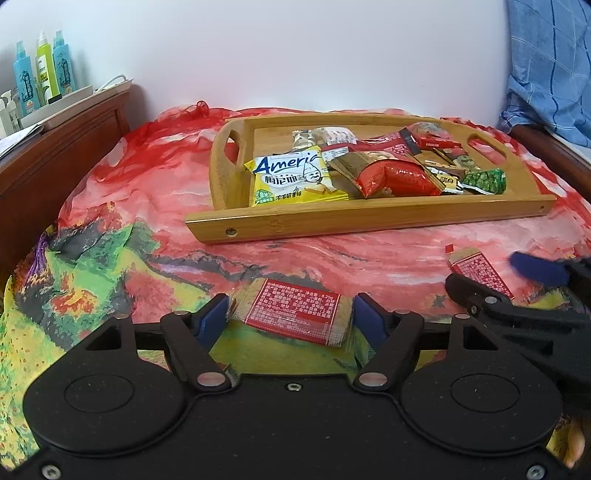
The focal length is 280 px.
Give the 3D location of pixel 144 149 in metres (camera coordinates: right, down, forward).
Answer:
(-0.261, -0.146, 0.418)

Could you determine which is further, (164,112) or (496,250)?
(164,112)

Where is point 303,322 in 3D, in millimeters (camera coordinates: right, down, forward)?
(5, 47, 140)

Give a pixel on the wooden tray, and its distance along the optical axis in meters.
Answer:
[369, 222], 0.200 meters

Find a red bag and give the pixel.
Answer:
(399,179)

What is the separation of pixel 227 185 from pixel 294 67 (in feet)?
1.49

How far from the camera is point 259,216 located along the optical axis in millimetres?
186

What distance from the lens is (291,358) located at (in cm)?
13.7

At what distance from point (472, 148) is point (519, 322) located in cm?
32.0

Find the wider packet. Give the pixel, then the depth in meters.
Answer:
(296, 314), 0.143 meters

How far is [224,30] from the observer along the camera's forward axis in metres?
0.47

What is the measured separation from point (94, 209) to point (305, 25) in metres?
0.53

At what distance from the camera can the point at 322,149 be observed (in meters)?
0.26

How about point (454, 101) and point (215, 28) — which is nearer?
point (215, 28)

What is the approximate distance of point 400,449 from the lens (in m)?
0.04

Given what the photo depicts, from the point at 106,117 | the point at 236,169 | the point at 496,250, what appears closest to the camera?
the point at 496,250

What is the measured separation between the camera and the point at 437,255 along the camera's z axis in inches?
7.38

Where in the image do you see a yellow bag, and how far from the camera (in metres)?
[292, 177], 0.224 metres

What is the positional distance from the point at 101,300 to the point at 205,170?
0.19m

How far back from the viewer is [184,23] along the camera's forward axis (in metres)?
0.44

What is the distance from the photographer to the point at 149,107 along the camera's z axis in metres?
0.56

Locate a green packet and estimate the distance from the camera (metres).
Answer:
(484, 181), 0.224 metres
